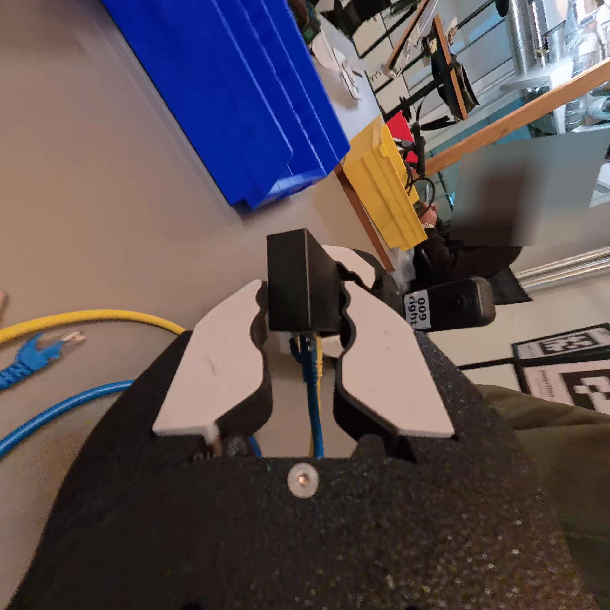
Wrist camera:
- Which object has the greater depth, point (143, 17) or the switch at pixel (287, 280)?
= point (143, 17)
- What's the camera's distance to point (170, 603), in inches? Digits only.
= 1.4
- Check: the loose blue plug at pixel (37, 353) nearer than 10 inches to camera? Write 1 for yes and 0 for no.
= 1
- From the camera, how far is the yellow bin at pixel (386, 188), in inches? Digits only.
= 24.0
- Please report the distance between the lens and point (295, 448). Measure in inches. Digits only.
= 10.5
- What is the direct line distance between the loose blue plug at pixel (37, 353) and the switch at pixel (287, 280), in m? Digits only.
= 0.141
